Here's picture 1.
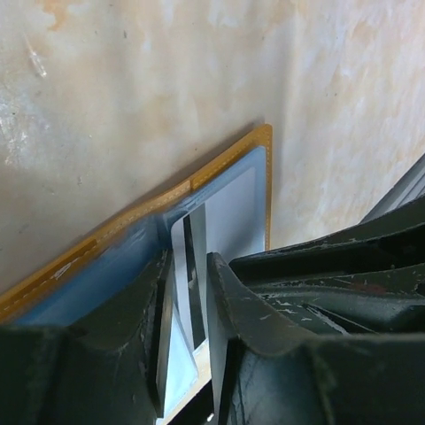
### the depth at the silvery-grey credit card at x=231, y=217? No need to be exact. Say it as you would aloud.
one hundred seventy-seven millimetres

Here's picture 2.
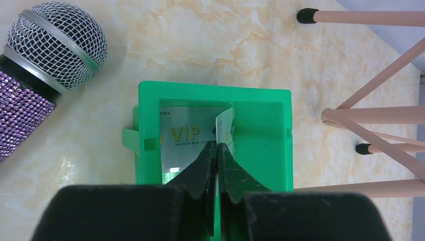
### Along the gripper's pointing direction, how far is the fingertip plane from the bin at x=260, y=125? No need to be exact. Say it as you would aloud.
thirty-nine millimetres

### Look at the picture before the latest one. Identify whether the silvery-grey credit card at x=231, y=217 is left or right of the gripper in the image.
right

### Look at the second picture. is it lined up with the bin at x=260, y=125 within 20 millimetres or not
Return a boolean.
false

